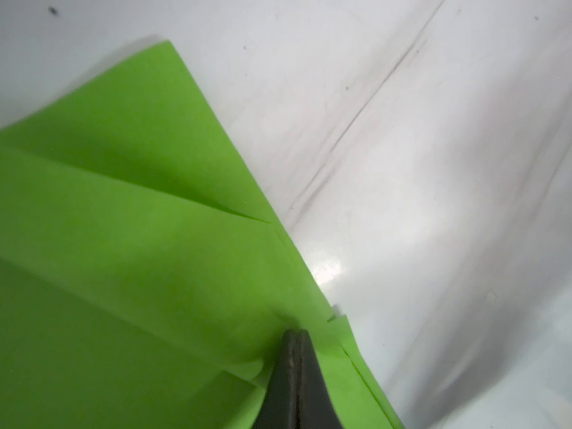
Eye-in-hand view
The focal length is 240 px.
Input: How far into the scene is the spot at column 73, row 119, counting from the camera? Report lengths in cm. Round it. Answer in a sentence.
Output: I'd say 7 centimeters.
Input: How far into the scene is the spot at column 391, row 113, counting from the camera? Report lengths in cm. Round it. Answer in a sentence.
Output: I'd say 10 centimeters.
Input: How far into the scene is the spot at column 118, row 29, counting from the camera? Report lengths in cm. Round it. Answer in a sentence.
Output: I'd say 7 centimeters.
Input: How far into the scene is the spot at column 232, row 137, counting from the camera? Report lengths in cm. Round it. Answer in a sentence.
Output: I'd say 8 centimeters.
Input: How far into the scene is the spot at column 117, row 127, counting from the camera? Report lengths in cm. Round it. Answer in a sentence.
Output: I'd say 7 centimeters.
